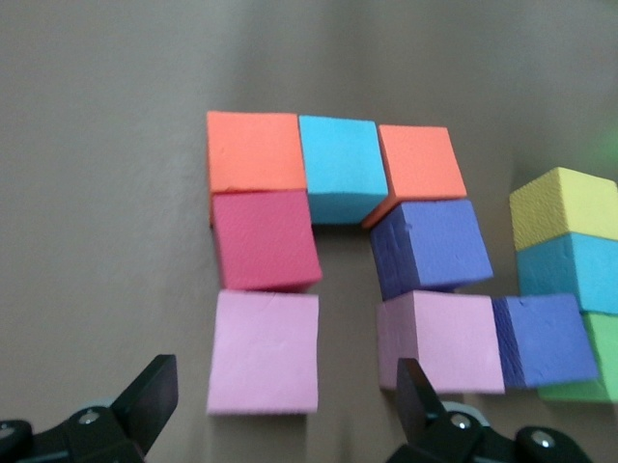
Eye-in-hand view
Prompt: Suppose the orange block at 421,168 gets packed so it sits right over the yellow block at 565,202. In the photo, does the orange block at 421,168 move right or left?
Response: right

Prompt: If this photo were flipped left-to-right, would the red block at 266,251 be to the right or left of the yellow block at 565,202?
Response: right

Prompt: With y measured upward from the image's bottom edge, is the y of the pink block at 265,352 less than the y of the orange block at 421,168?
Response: yes

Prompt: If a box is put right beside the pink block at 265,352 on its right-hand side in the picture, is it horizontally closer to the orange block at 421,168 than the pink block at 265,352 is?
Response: yes

